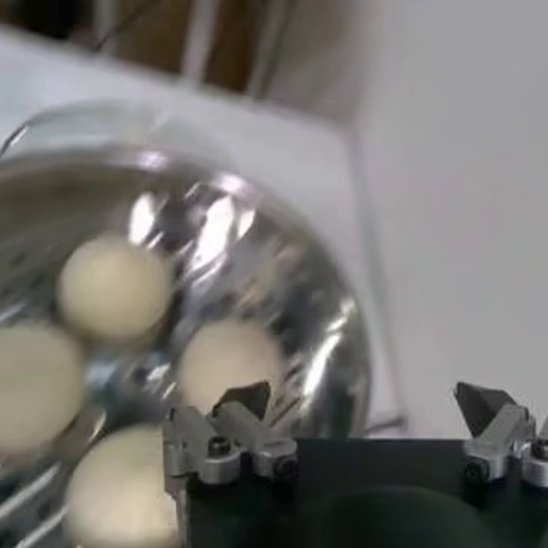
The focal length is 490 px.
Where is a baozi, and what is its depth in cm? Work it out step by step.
Location: (117, 287)
Edges: (65, 266), (164, 315)
Span in pixels = sqrt((164 - 65)**2 + (315 - 266)**2) = 110 px
Real span ~ 7.4 cm
Depth = focal length * real span / span in pixels = 490 * 7.4 / 110 = 33.0 cm
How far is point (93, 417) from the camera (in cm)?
32.0
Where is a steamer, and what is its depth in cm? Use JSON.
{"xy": [291, 269], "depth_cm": 40.4}
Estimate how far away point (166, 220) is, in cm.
41.6
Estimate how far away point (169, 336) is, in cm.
37.1
